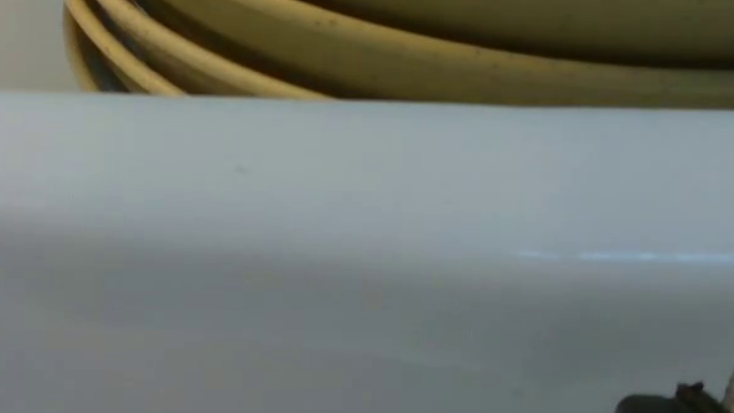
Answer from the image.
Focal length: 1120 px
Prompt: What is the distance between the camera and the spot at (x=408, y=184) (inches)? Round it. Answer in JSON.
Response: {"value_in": 5}

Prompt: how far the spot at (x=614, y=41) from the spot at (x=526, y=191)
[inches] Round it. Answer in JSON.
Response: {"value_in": 2}

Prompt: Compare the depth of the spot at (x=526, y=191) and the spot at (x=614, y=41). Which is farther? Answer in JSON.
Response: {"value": "spot at (x=614, y=41)"}

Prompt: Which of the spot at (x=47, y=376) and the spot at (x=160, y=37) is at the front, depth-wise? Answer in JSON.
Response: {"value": "spot at (x=47, y=376)"}

